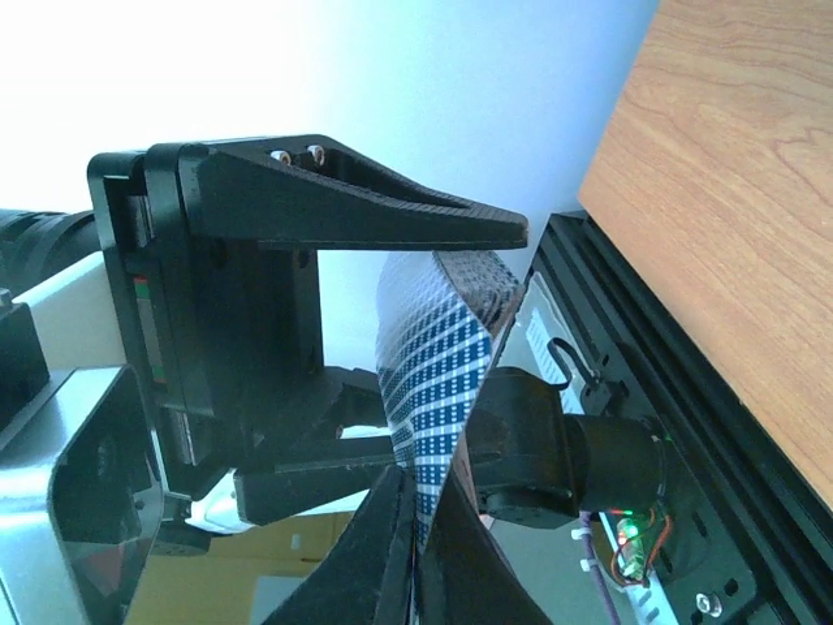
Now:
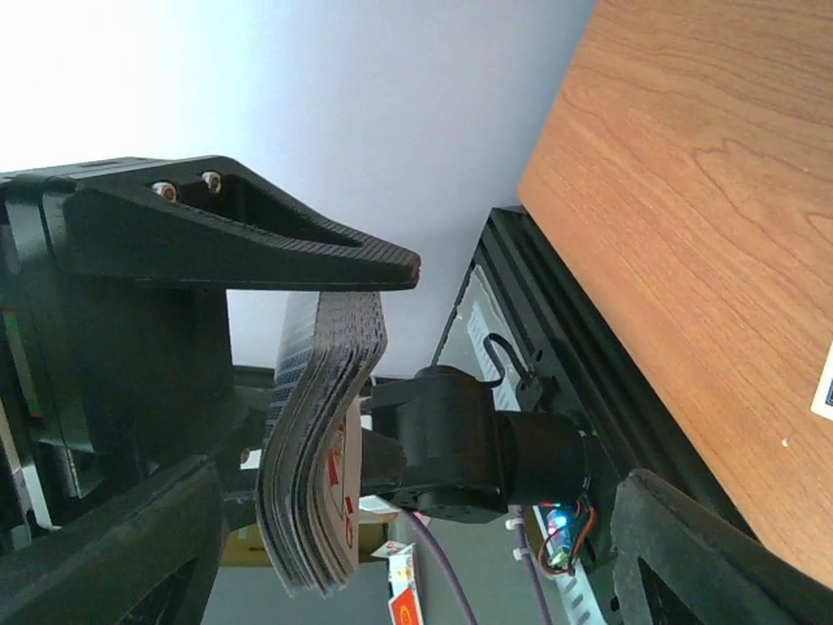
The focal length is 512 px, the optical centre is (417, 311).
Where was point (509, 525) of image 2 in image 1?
[575, 535]
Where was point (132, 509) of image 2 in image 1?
on the gripper
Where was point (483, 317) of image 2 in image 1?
[543, 323]
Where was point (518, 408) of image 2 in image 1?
[584, 413]
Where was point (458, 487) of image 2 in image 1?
[529, 488]
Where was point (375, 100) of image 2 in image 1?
[435, 110]
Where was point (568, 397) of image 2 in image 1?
[638, 403]
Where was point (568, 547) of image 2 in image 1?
[641, 557]
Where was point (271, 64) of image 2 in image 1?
[335, 78]
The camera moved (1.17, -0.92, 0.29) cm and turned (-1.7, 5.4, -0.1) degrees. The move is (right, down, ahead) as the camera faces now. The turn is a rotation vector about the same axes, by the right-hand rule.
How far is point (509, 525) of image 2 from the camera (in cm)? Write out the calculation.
Same point in image 1: (575, 535)
Lens distortion: small
Without the rotation = (575, 535) rotated by (1.7, -5.4, 0.1) degrees = (522, 512)
Shift in x = 522 - 509 = 13 px
Pixels from centre = 522 - 417 = 105 px
Depth = (focal length · move right - pixels from centre · move ahead) / shift = (512 · 1.17 - 105 · 0.29) / 13 = (599.04 - 30.45) / 13 = 568.59 / 13 = 43.7 cm
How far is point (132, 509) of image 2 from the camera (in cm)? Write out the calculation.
Same point in image 1: it moves with the camera, so can't triangulate
Estimated depth ≈ 6.8 cm
